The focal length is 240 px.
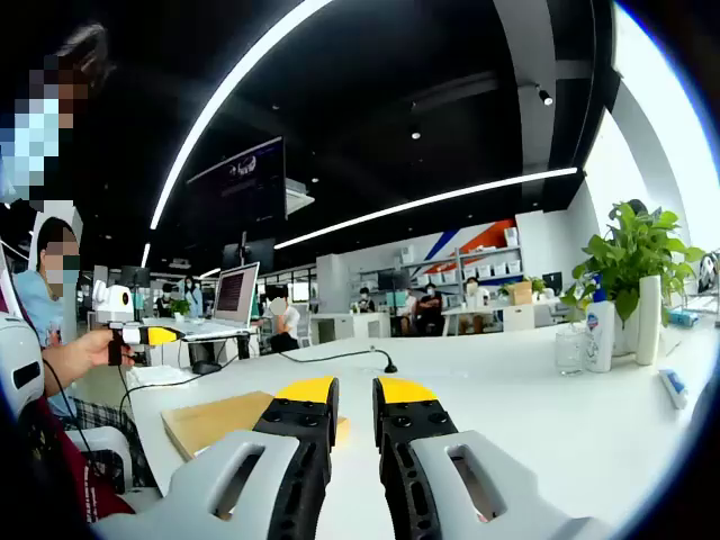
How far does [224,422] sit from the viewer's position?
0.250 meters

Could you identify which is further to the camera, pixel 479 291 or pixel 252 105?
pixel 479 291

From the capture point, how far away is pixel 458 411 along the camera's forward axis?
0.322 m

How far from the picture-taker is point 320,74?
178.1 centimetres

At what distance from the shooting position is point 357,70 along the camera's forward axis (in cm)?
176.4

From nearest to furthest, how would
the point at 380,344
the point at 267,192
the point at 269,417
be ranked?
the point at 269,417, the point at 267,192, the point at 380,344

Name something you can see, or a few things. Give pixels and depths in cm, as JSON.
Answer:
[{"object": "wooden board", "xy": [215, 419], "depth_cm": 25.5}]

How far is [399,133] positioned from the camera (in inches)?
108.27

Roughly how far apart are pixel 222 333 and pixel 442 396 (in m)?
0.665

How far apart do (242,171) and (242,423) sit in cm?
90.4

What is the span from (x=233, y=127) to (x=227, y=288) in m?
2.489

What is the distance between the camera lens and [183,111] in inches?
63.00

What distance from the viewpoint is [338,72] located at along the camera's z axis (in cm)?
177.5

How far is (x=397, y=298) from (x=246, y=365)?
3933 millimetres

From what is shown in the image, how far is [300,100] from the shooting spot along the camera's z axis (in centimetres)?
209.8

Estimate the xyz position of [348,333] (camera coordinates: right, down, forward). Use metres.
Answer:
(-0.142, 1.027, 3.824)

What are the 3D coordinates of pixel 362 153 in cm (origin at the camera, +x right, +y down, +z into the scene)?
(8.6, -169.4, 313.0)

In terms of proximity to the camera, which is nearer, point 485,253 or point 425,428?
point 425,428
